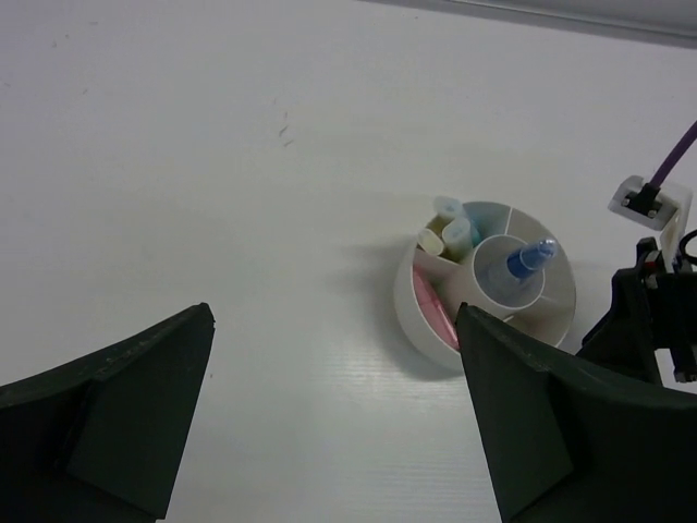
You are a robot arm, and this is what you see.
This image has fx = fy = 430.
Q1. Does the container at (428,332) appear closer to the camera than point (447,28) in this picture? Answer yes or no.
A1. yes

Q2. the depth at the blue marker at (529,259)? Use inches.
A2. 12.6 inches

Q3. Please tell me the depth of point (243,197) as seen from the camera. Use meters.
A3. 0.450 meters

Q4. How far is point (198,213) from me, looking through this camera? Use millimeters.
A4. 438 millimeters

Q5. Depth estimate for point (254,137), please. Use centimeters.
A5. 47.4 centimeters

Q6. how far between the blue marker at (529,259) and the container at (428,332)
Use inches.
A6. 3.8 inches

